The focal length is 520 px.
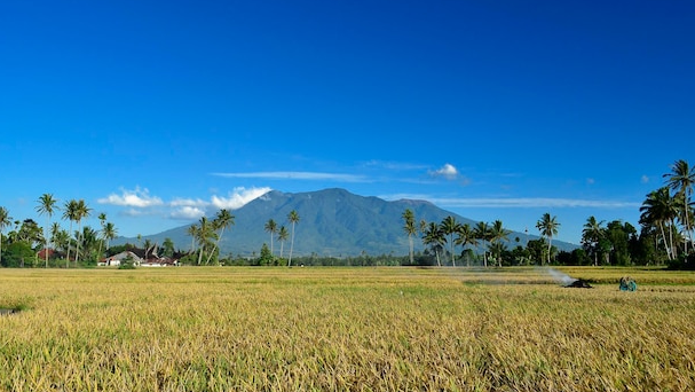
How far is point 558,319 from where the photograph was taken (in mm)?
11241

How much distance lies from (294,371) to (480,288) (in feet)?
76.4

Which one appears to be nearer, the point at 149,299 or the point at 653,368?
the point at 653,368

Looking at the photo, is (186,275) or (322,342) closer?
(322,342)

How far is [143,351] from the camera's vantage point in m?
7.03

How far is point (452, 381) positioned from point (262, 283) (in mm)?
30086

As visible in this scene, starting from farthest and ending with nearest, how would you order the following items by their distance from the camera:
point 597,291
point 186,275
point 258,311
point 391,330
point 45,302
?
point 186,275 → point 597,291 → point 45,302 → point 258,311 → point 391,330

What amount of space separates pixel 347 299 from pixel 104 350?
11.9 metres

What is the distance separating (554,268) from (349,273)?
3008 centimetres

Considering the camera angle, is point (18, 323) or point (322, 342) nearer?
point (322, 342)

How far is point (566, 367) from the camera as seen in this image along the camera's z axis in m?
5.62

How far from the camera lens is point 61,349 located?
800 centimetres

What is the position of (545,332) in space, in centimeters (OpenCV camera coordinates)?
(347, 240, 906)

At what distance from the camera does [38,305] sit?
58.4 feet

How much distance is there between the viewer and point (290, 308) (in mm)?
14767

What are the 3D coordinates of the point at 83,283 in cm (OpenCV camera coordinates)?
(-1731, 574, 3372)

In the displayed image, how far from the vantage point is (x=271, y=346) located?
734 centimetres

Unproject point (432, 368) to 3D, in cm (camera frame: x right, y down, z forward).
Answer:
(94, 190, 570)

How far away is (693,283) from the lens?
34.3m

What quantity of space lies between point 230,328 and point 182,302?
854 cm

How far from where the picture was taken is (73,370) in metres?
5.93

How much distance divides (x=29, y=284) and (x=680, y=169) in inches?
3081

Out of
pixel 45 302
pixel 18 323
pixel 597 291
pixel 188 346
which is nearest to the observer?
pixel 188 346
